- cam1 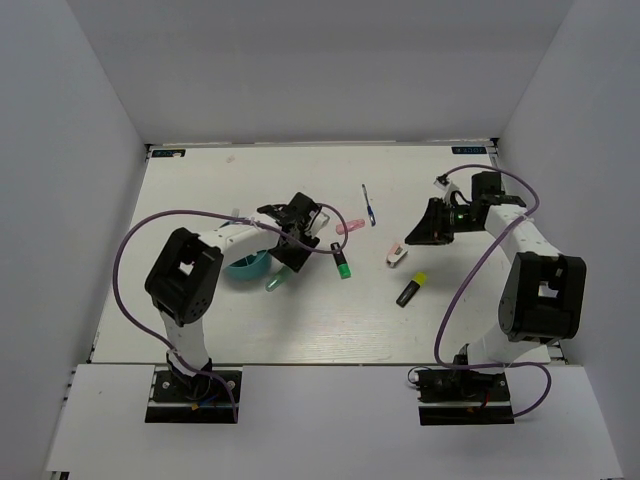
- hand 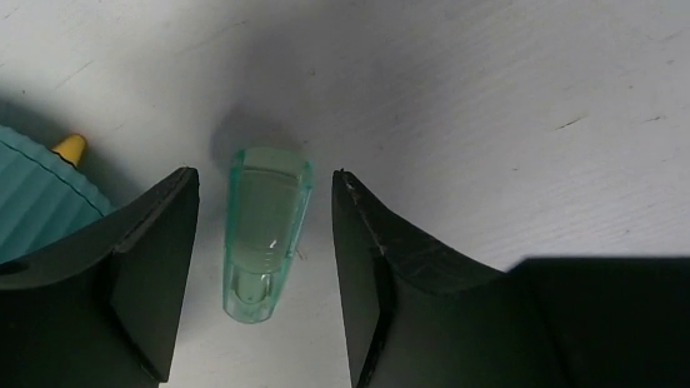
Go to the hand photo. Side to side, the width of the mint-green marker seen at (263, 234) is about 2.6 cm.
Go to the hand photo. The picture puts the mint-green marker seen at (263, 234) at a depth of 17.2 cm.
